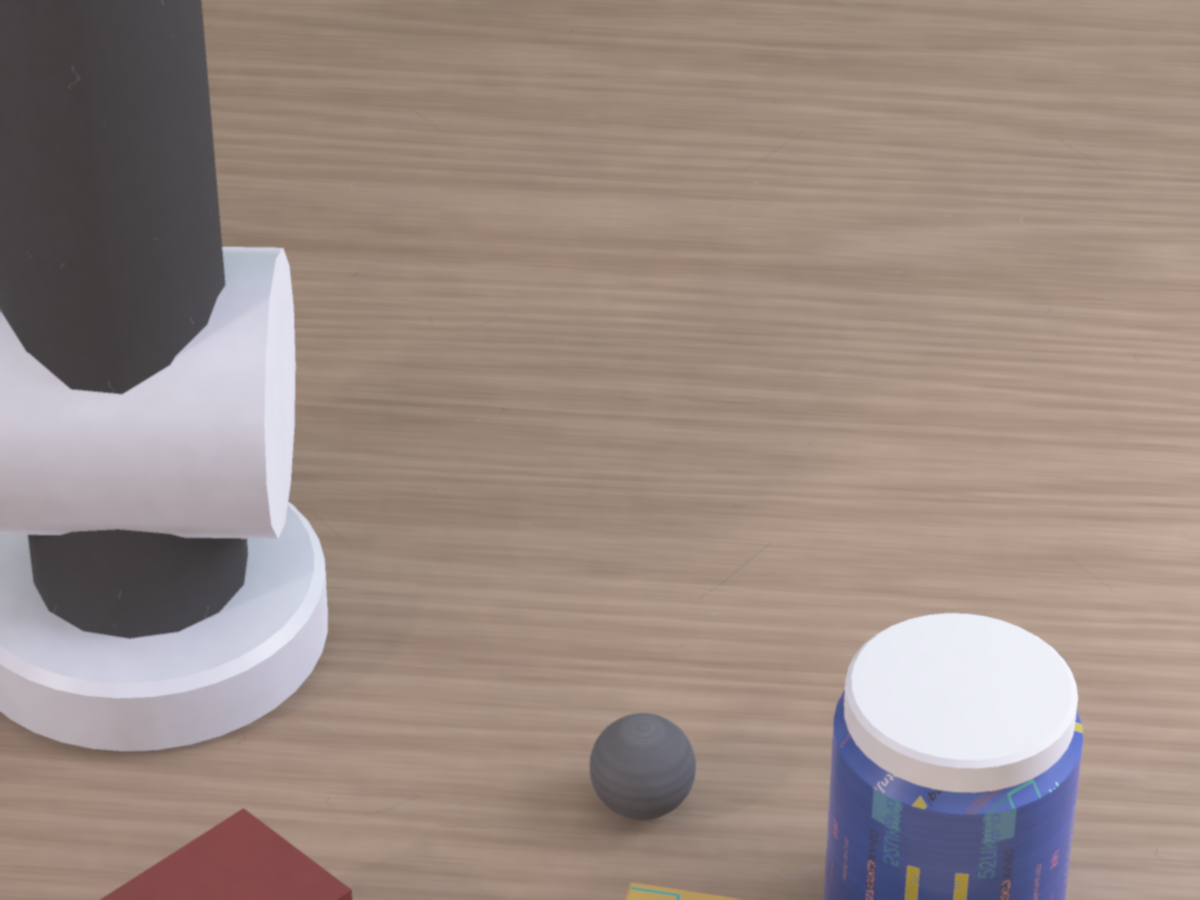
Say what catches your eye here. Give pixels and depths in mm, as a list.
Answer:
- ball (642, 766): 1361 mm

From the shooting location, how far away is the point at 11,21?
1.238 m

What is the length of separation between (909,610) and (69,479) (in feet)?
1.142

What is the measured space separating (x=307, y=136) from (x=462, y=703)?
410 millimetres

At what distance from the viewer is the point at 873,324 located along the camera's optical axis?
1.635 metres

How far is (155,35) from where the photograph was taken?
1.251 metres

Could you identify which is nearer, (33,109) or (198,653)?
(33,109)

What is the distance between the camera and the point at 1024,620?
1.477 meters

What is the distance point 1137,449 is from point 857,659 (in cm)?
32.6

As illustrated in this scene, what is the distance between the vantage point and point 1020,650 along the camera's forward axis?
1.282 meters

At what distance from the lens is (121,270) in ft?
4.280

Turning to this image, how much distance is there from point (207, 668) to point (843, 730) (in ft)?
0.868

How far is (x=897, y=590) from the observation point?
1.492 m

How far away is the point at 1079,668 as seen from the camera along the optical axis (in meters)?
1.455

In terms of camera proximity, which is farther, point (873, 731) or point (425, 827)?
point (425, 827)

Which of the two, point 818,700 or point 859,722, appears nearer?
point 859,722

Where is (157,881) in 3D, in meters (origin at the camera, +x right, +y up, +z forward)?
(-0.154, -0.150, 1.288)

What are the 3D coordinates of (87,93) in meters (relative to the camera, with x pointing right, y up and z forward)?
(-0.173, 0.121, 1.252)
